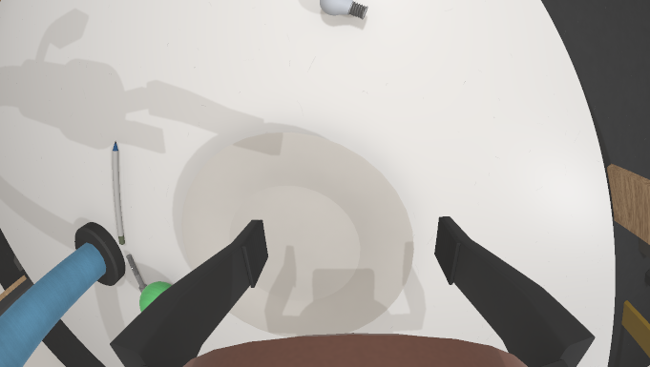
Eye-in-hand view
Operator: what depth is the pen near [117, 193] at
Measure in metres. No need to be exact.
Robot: Roughly 0.26 m.
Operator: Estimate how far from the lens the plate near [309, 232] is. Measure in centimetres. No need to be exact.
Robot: I'd estimate 26 cm.
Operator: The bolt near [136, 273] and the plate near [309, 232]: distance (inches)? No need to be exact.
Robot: My estimate is 9 in.
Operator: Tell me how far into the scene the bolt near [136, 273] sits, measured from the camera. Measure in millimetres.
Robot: Its depth is about 296 mm.
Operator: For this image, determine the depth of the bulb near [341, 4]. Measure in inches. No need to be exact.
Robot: 7 in.
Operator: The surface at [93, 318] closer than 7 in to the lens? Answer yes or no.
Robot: no
